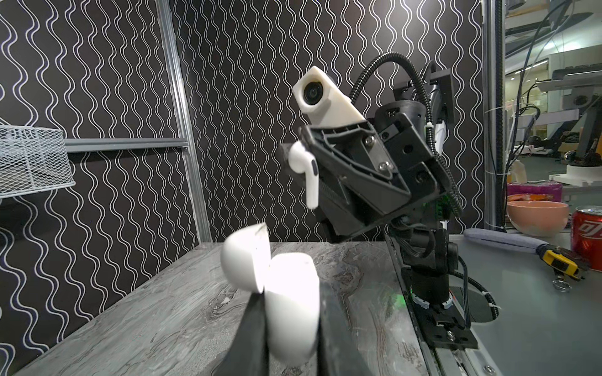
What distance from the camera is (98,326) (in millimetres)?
476

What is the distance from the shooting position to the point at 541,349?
1.008 ft

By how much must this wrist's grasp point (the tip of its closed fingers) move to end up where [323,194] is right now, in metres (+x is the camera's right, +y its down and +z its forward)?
(0.017, -0.041, 0.031)

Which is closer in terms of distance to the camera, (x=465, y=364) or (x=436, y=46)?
(x=465, y=364)

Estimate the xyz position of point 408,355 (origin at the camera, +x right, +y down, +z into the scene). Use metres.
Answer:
(0.175, 0.261, 0.326)

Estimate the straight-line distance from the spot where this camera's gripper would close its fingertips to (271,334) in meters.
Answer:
0.025

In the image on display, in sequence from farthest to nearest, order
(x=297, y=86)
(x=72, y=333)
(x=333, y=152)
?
(x=72, y=333) → (x=297, y=86) → (x=333, y=152)

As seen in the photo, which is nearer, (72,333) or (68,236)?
(72,333)

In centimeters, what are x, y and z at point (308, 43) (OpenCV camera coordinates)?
(4.1, -39.6, 67.4)

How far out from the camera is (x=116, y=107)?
2.098 ft

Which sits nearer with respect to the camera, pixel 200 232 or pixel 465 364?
pixel 465 364

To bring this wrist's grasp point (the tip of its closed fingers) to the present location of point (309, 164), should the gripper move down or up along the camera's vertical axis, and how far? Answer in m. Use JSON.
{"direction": "up", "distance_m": 0.056}

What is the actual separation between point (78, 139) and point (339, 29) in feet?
2.486

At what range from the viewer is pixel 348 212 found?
0.437 ft

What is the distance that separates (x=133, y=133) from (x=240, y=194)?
1.315 ft

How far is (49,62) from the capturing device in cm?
50.5

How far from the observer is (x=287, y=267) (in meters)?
0.081

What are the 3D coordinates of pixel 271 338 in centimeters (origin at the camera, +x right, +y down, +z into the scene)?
(-0.8, 5.1, 7.1)

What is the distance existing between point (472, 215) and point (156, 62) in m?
1.183

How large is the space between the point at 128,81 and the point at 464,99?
1028mm

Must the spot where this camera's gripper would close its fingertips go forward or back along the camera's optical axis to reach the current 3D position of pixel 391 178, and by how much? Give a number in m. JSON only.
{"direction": "forward", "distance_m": 0.038}

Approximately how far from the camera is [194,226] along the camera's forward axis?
886 mm

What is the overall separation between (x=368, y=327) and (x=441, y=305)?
0.138 meters

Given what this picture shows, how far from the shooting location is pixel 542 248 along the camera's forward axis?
0.475m

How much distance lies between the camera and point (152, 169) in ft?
2.415

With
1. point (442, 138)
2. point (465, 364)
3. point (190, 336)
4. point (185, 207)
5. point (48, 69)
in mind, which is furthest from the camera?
point (185, 207)

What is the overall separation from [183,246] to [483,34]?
1150mm
